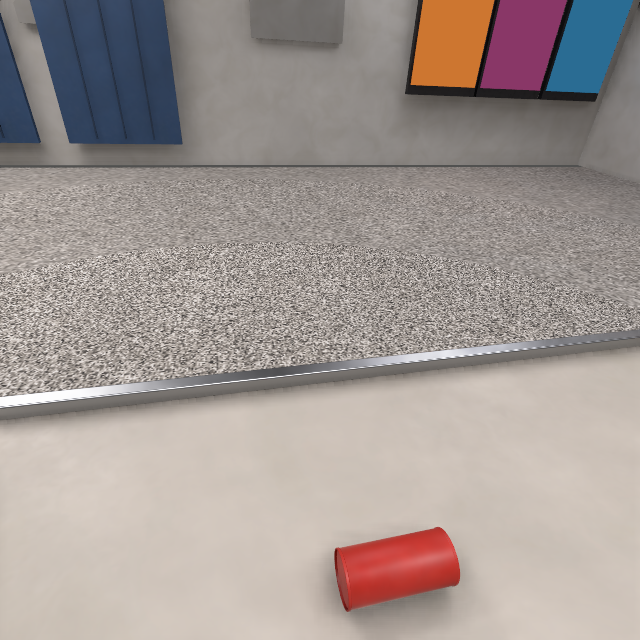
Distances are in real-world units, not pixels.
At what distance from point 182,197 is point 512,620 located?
4653 mm

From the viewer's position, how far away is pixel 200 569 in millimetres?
474

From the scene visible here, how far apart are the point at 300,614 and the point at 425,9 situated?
6.54m

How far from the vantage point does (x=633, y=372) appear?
82.9 centimetres

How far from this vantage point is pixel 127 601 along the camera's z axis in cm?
44.3

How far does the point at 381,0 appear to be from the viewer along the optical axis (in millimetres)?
5140

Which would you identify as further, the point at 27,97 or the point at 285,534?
the point at 27,97

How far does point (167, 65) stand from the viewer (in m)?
4.91

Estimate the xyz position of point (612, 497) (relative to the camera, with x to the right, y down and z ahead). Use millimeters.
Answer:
(429, 261, 580)

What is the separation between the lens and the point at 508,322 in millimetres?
2519

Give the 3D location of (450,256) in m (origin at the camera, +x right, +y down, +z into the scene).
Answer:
(1.110, -0.540, 3.362)

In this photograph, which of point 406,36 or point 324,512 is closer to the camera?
point 324,512

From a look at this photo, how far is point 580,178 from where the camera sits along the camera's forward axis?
20.175 feet

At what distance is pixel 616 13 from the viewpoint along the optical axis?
5643mm

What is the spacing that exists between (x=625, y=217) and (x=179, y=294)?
16.193 ft

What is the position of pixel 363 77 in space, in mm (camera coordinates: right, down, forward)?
(614, -3424, 5580)

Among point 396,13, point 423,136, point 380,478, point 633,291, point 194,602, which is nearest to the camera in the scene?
point 194,602

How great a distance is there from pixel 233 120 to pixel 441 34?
9.966 ft

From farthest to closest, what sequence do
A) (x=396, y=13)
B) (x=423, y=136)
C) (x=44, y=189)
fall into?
(x=423, y=136)
(x=396, y=13)
(x=44, y=189)

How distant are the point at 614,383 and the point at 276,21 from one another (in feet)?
19.09

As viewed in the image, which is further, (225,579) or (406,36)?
(406,36)

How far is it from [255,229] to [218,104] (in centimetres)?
280.1

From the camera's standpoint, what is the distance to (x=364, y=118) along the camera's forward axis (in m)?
5.88
